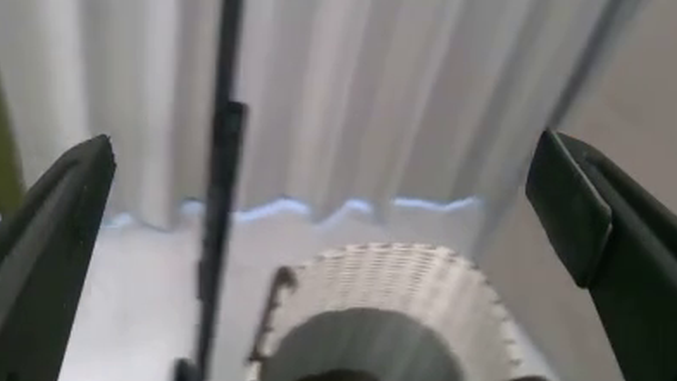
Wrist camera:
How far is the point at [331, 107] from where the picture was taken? 1355 millimetres
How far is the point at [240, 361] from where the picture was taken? 1181 millimetres
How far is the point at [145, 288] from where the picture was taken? 1253 millimetres
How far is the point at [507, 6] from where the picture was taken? 1336 millimetres
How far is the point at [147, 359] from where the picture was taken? 1123 millimetres
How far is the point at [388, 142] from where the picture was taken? 1468 millimetres
